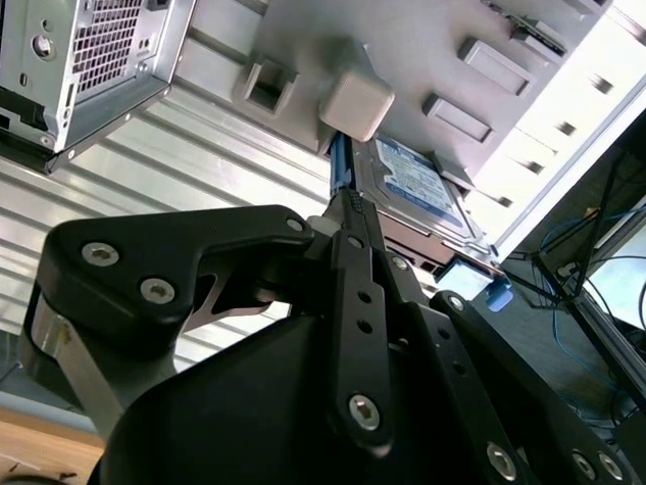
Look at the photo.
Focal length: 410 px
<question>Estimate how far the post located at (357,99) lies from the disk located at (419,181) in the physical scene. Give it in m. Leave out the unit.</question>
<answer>0.108</answer>
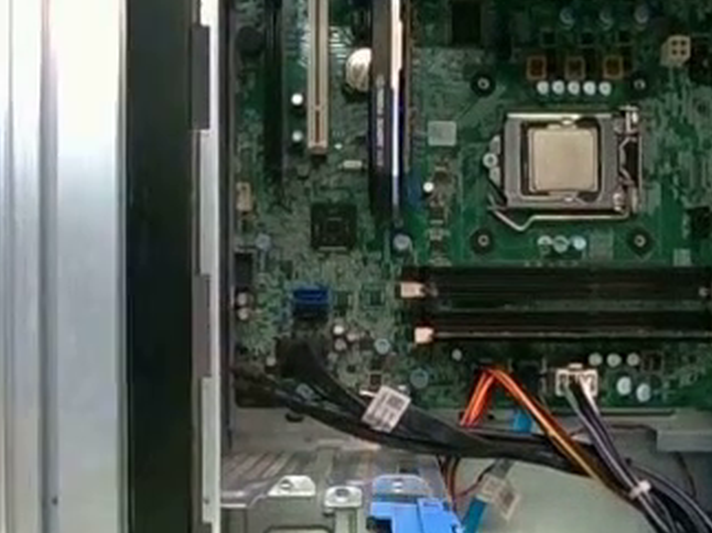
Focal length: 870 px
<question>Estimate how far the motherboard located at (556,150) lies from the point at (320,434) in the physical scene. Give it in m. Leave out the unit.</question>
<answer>0.176</answer>
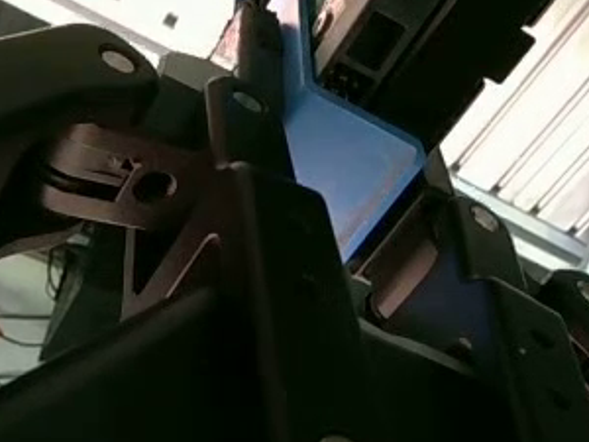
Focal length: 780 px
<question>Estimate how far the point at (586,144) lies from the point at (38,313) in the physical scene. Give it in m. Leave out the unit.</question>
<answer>1.274</answer>
